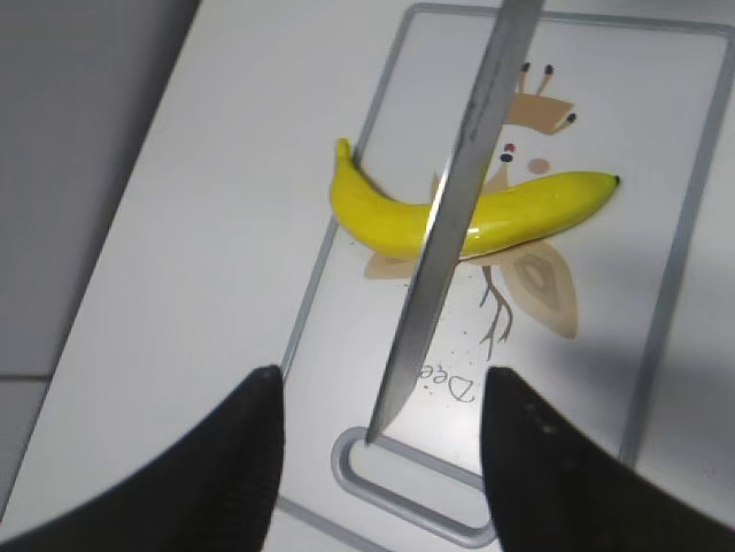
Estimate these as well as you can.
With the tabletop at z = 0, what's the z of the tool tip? I'd estimate 238 millimetres.
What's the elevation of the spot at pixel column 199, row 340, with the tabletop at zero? It's 0 millimetres up.
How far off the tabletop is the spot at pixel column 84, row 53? Its height is 64 millimetres.
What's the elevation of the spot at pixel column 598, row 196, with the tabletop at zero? It's 20 millimetres up.
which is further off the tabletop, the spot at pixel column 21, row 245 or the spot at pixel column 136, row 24 The spot at pixel column 21, row 245 is higher.
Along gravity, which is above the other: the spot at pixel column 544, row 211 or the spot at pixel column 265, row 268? It's the spot at pixel column 544, row 211.
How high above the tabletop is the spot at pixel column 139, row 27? It's 28 millimetres up.
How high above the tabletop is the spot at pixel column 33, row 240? It's 50 millimetres up.
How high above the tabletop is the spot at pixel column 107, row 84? Its height is 35 millimetres.
